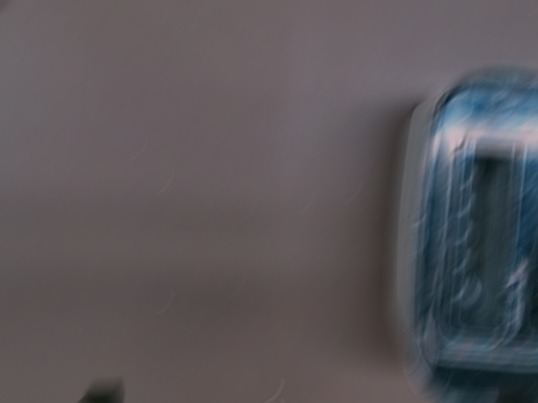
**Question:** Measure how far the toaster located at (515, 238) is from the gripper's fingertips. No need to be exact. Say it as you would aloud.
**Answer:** three hundred twenty-seven millimetres

